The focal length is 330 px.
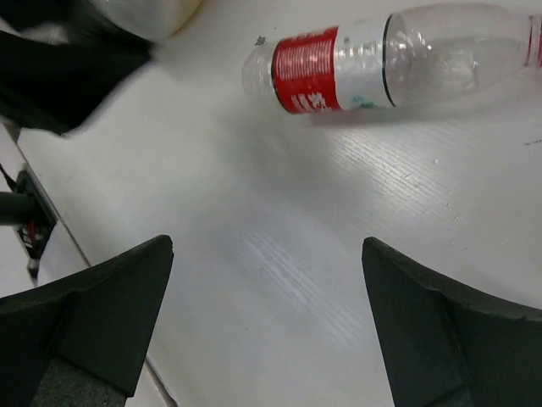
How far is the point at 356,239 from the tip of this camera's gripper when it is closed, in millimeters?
145

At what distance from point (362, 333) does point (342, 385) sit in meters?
0.047

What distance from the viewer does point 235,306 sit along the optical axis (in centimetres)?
34.1

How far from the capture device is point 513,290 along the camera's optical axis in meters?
0.214

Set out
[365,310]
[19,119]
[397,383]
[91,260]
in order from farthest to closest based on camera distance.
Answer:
[91,260] > [365,310] > [19,119] > [397,383]

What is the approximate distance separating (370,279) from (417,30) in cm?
17.3

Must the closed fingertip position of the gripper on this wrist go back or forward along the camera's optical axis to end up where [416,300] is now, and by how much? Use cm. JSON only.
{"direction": "back", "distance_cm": 5.8}

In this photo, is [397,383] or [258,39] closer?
[397,383]

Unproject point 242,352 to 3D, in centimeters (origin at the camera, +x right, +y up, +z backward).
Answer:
(-3.6, -15.0, -32.9)

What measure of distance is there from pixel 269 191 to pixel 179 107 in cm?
18.4

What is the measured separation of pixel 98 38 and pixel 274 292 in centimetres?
24.6

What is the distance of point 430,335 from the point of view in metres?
0.082

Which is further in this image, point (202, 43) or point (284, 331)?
point (202, 43)

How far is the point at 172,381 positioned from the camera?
0.381m

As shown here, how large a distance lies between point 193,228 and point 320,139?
18.2 centimetres

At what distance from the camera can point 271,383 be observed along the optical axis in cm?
30.8

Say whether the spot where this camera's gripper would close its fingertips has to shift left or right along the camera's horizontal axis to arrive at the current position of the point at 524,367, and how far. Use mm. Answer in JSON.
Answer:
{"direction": "right", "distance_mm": 47}

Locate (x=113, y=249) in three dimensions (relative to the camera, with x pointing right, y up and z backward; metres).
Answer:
(-0.234, -0.069, -0.469)

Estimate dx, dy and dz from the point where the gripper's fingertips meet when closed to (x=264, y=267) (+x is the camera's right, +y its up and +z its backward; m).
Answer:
(-0.008, -0.046, -0.175)

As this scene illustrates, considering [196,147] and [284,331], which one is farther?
[196,147]

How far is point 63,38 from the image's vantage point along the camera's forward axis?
0.201 metres

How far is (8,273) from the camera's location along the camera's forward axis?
2.194ft

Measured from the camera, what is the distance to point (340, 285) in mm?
280

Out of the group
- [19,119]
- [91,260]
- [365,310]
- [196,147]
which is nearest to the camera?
[19,119]

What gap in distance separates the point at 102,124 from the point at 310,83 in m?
0.408

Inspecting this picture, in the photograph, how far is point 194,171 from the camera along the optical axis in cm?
39.3

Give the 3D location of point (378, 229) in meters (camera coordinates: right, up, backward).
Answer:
(0.080, -0.023, -0.266)
